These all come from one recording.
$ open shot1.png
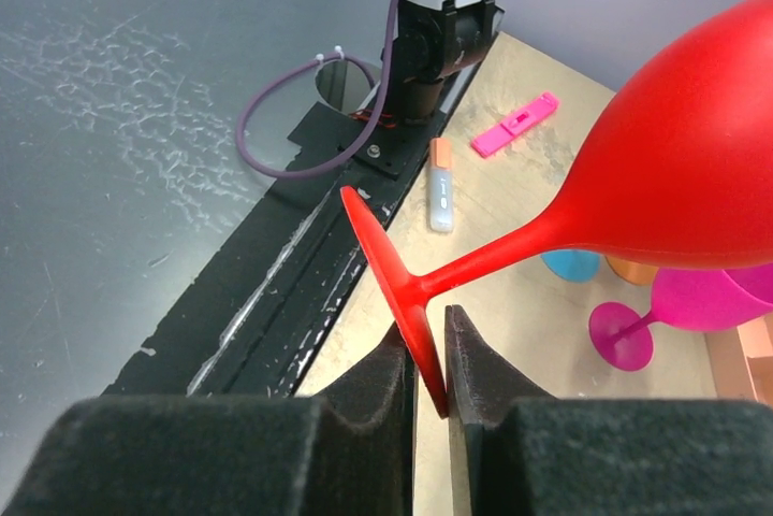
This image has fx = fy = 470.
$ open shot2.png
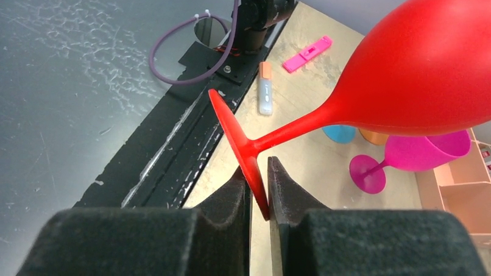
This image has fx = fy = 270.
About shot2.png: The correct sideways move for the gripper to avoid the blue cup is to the left.
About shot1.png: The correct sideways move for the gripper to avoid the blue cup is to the left.
